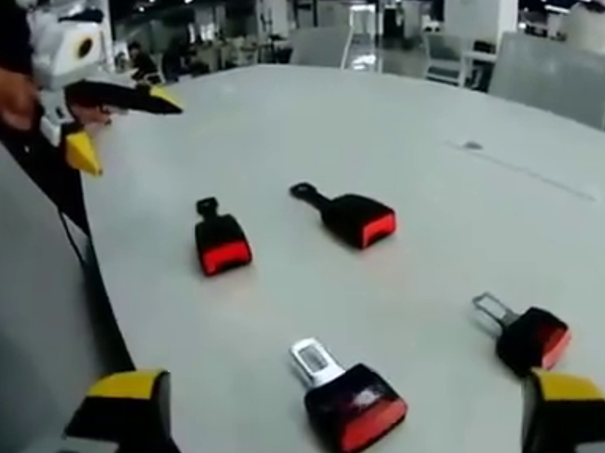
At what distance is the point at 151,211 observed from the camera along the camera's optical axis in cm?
43.0

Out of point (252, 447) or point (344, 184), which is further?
point (344, 184)

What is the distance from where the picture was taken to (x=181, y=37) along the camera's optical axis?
5661 millimetres

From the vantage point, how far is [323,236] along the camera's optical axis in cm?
35.3

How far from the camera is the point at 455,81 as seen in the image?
266.1 centimetres

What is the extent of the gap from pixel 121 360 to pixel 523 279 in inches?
14.96

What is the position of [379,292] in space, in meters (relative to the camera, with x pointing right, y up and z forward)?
(0.066, -0.057, 0.281)

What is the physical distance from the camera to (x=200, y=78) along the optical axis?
1.538m

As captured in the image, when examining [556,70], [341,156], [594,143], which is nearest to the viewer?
[341,156]

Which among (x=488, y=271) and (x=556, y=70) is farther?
(x=556, y=70)

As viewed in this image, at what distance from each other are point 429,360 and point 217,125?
689 millimetres

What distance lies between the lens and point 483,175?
45.8 cm

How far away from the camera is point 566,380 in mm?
75

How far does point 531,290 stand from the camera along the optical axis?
0.845 ft

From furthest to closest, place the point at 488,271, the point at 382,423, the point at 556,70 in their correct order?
the point at 556,70, the point at 488,271, the point at 382,423

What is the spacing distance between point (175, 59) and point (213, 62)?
2.396 feet

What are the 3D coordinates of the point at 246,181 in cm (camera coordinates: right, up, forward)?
(-8.2, 6.5, 47.9)

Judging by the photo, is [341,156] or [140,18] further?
[140,18]

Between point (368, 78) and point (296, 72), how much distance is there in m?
0.365

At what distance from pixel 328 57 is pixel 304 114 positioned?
1.005 meters

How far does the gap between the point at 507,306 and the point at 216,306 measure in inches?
10.02

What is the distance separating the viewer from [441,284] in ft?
0.919

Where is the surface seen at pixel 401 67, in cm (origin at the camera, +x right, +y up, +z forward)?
(154.9, 257.6, 479.8)
